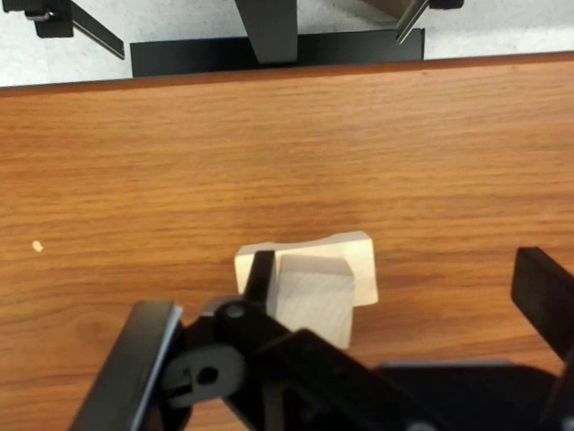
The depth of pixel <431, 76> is 8.3 inches.
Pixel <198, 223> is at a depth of 8.8 inches.
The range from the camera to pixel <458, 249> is 8.7 inches.
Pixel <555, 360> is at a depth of 8.8 inches.
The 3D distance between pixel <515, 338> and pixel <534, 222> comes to 2.5 inches.
